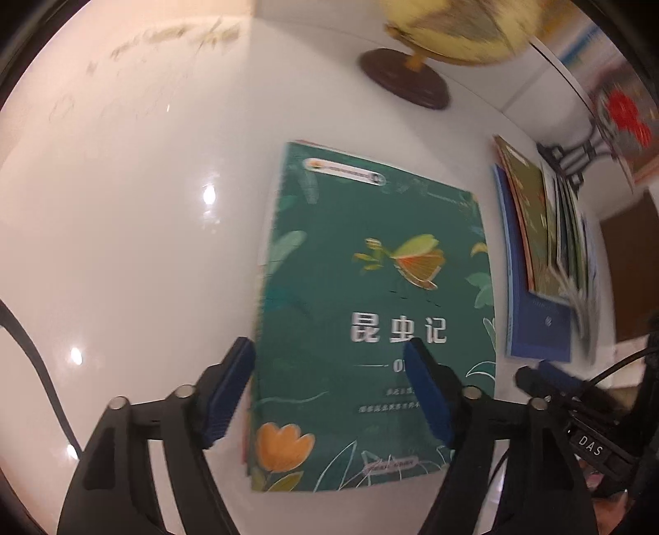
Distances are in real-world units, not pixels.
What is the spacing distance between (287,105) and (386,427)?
26.6 centimetres

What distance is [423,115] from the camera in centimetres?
24.3

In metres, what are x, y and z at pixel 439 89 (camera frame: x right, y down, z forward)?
(0.155, -0.256, 0.253)

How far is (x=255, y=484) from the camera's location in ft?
0.328

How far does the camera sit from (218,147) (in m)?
0.169

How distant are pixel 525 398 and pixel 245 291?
276 millimetres

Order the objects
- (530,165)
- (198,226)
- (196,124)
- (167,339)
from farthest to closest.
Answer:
(530,165)
(196,124)
(198,226)
(167,339)

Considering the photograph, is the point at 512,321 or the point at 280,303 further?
the point at 512,321

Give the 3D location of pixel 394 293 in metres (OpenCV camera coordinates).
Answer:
(0.040, 0.011, 0.144)

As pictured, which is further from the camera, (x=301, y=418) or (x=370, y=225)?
(x=370, y=225)

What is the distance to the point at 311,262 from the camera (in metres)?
0.139

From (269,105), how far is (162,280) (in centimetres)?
17.8

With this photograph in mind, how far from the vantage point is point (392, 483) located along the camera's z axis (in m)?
0.129

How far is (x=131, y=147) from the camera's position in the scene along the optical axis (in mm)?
152

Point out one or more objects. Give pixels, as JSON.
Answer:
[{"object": "black metal stand", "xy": [572, 156]}]

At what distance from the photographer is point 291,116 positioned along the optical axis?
7.65 inches

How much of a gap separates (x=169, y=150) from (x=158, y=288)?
116 millimetres

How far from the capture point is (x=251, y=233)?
0.156 m
